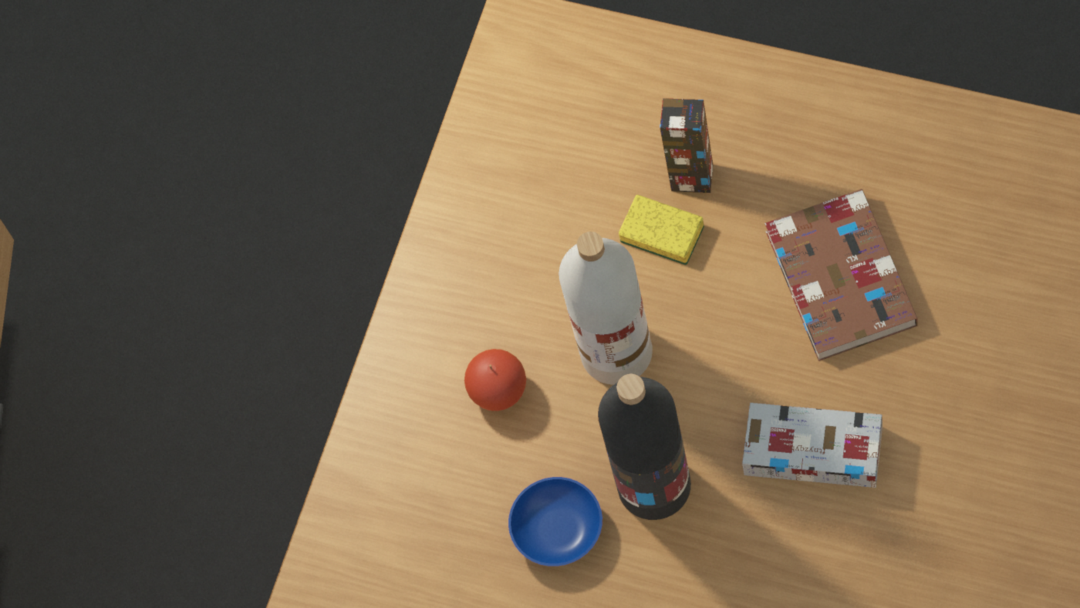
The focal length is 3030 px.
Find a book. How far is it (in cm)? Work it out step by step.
Location: (841, 275)
Edges: (813, 206), (869, 343)
Apparent size = √((869 - 813)² + (343 - 206)²) = 148 px
Real size ≈ 18.9 cm
Distance = focal length · real size / apparent size = 3030 · 18.9 / 148 = 386.9 cm
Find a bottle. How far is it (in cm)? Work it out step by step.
Location: (605, 309)
Edges: (569, 316), (641, 297)
Apparent size = √((641 - 569)² + (316 - 297)²) = 74 px
Real size ≈ 8.7 cm
Distance = focal length · real size / apparent size = 3030 · 8.7 / 74 = 356.2 cm
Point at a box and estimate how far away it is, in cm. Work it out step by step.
Location: (686, 145)
Edges: (663, 148), (709, 142)
Apparent size = √((709 - 663)² + (148 - 142)²) = 46 px
Real size ≈ 5.8 cm
Distance = focal length · real size / apparent size = 3030 · 5.8 / 46 = 382.0 cm
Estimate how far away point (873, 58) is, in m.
4.59
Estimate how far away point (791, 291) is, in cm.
369.1
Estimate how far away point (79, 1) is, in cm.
479.6
